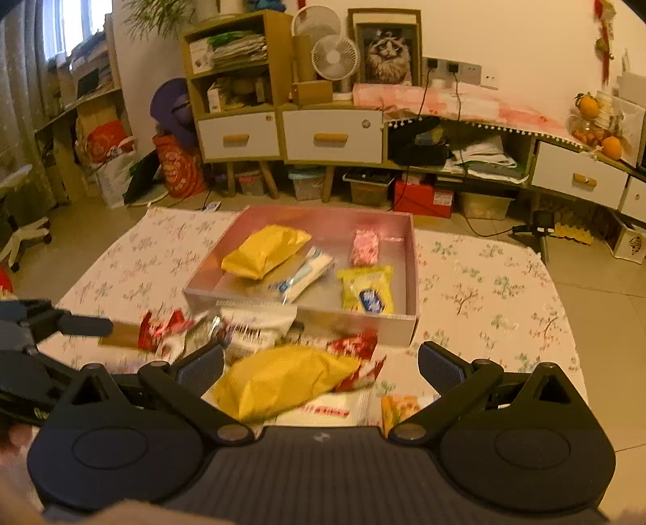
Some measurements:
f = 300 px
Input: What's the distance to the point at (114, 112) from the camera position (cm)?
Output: 138.8
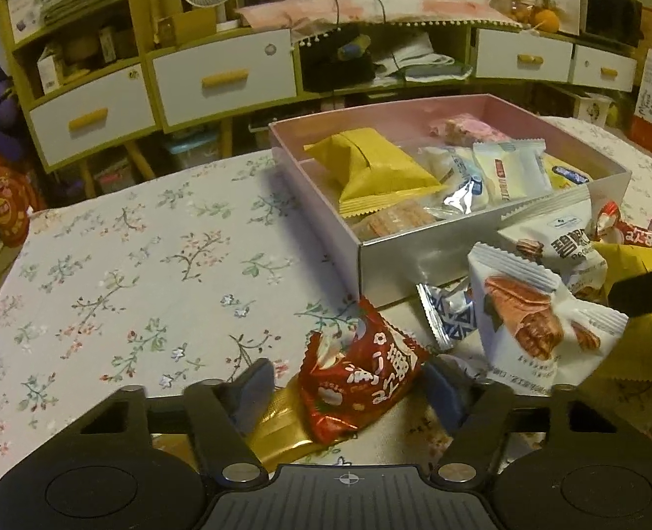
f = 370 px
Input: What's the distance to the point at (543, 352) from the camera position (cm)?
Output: 10.9
